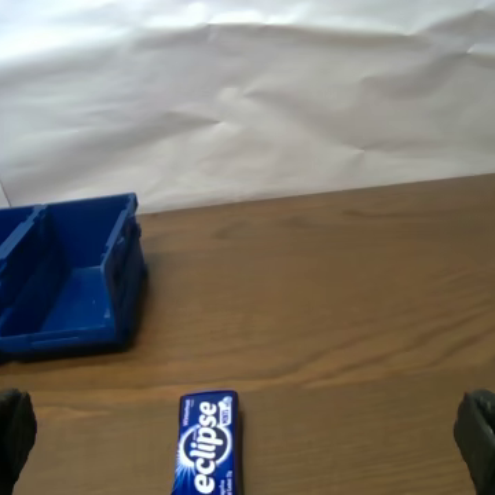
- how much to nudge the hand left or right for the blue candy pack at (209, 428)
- 1.1 inches to the left
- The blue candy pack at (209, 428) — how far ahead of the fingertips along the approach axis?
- 4.5 inches
